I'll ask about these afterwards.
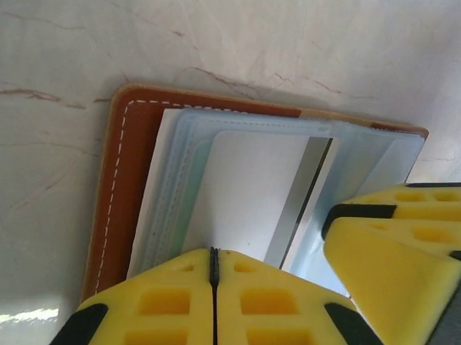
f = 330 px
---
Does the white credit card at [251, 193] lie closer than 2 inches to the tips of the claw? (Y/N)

Y

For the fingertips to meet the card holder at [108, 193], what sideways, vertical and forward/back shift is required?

left 1.0 inches, up 1.1 inches, back 0.1 inches

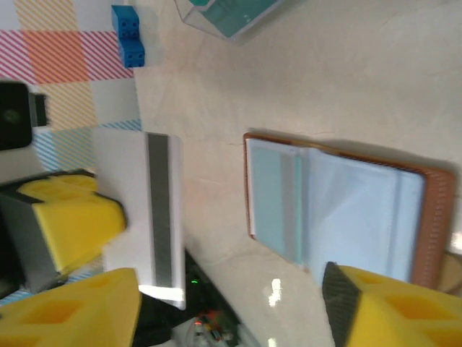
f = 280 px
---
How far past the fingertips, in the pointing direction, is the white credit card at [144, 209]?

approximately 1.8 inches

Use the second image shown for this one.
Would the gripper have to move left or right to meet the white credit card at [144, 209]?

left

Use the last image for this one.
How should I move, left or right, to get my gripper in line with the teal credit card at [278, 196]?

right

